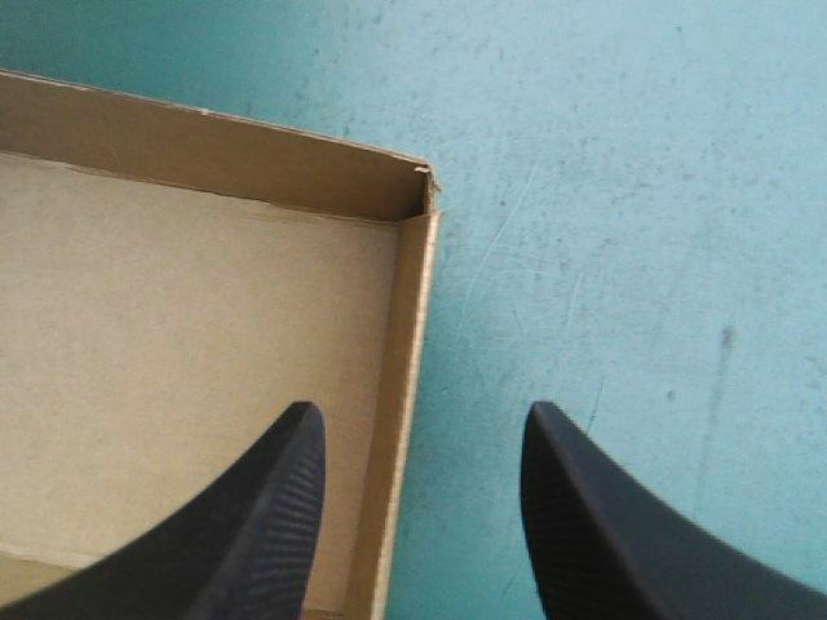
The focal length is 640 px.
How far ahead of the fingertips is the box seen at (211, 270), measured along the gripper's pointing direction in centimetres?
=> 17.4
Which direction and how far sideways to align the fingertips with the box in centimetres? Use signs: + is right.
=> -9.4
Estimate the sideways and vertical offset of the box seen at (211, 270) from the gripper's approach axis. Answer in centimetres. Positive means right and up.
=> -9.4, -2.7
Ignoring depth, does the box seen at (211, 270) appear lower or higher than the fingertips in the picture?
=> higher
